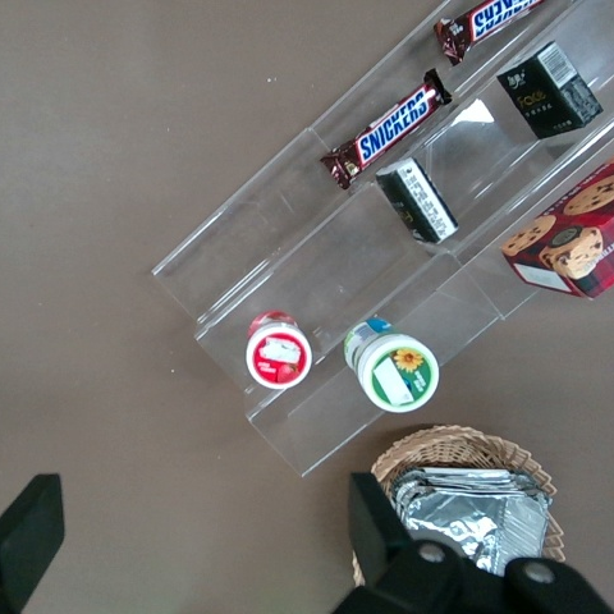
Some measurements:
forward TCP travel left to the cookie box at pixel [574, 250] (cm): 18.8
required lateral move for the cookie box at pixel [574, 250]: right
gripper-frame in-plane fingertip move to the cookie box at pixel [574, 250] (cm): right: 23.7; up: 6.9
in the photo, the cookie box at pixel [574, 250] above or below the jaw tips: above
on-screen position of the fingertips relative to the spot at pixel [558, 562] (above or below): above
